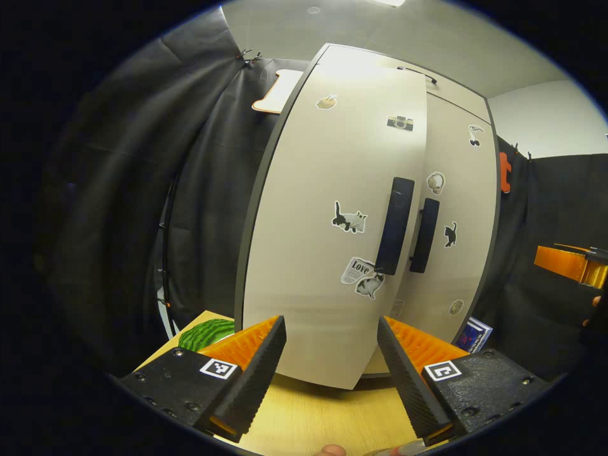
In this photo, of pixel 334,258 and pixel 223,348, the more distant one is pixel 334,258.
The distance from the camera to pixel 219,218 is 68.2 centimetres.
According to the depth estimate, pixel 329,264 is 20.4 centimetres from the camera.
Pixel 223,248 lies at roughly 69.4 centimetres from the camera.
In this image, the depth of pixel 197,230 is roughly 66.7 centimetres.
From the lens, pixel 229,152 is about 66.2 centimetres away.
